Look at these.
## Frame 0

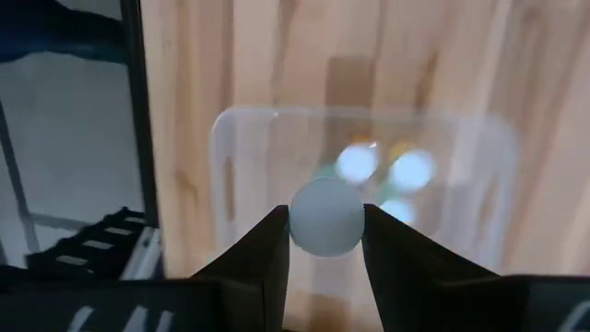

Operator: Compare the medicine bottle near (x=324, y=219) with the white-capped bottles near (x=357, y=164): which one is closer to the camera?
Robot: The medicine bottle.
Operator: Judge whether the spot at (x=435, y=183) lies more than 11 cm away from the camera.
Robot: Yes.
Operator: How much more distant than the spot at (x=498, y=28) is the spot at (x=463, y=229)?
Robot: ~5.1 cm.
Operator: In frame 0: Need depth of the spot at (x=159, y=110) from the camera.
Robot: ~30.5 cm.
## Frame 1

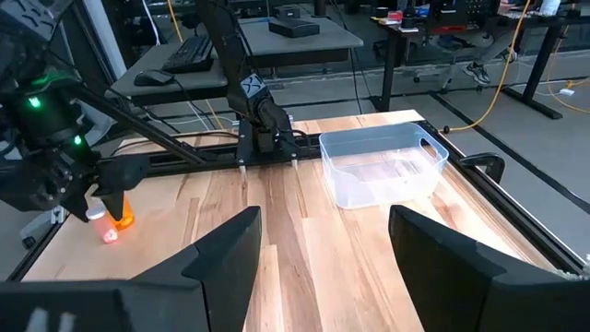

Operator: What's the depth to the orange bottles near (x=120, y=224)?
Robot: ~47.3 cm.
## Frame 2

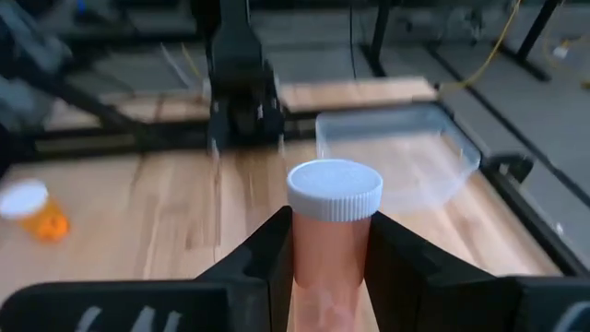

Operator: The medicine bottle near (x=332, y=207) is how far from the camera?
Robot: ~8.0 cm.
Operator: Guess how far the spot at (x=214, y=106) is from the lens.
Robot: ~52.5 cm.
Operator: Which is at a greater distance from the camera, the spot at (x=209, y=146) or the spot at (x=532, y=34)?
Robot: The spot at (x=532, y=34).
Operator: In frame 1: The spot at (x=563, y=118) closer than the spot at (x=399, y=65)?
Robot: Yes.
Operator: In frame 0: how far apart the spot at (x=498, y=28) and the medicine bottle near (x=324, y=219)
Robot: ~22.3 cm.
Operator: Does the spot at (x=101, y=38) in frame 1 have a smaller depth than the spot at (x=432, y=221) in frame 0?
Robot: No.
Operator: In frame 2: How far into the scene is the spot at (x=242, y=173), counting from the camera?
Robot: ~44.8 cm.
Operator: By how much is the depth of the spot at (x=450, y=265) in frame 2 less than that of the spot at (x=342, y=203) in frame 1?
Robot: 42.9 cm.
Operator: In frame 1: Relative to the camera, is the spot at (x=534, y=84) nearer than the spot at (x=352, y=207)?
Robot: No.
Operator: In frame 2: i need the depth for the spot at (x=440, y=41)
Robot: ~287.4 cm.
